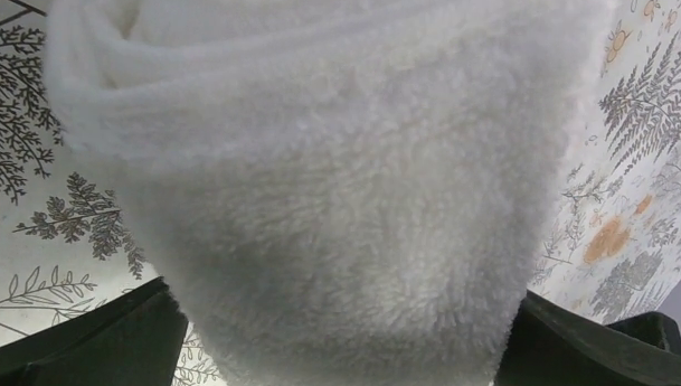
how about the spot at pixel 613,119, is it farther than 200 millimetres from the camera
Reply YES or NO.
YES
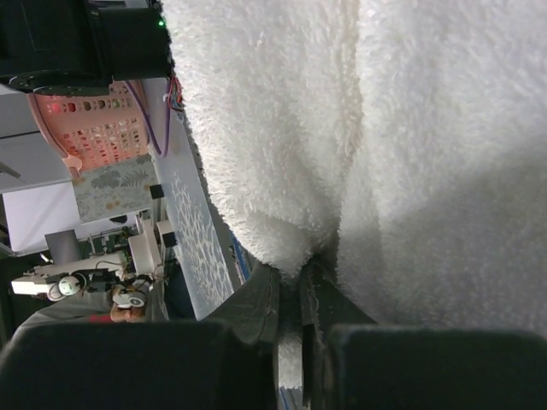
how about the spot at pixel 267,207, is it farther than 300 millimetres from the camera
Reply YES or NO.
NO
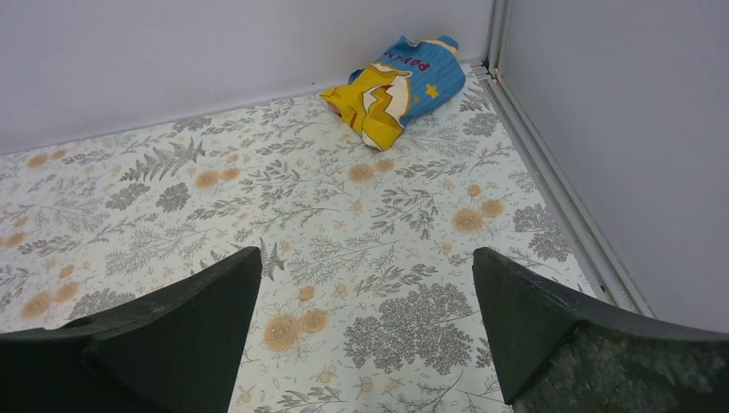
how about the spot at pixel 574,121, is it farther than 800 millimetres from the camera
Reply YES or NO.
NO
